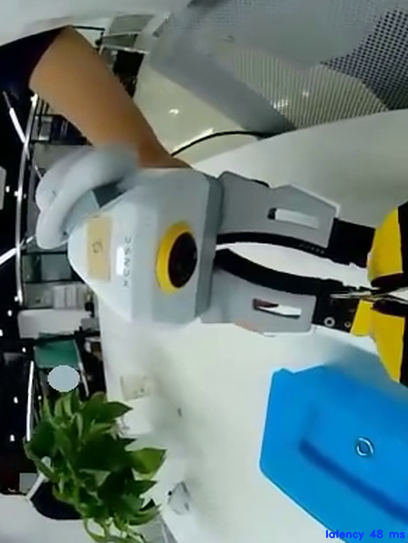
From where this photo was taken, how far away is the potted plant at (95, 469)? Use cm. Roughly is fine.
40 cm
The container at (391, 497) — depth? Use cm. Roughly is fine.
16 cm
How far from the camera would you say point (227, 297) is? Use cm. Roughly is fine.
16 cm
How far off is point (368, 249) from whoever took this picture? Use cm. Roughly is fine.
13 cm
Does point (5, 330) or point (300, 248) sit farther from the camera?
point (5, 330)
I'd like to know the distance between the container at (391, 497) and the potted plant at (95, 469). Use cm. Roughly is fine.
45 cm
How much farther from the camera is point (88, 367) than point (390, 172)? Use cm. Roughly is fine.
161 cm
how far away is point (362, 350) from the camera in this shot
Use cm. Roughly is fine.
21 cm
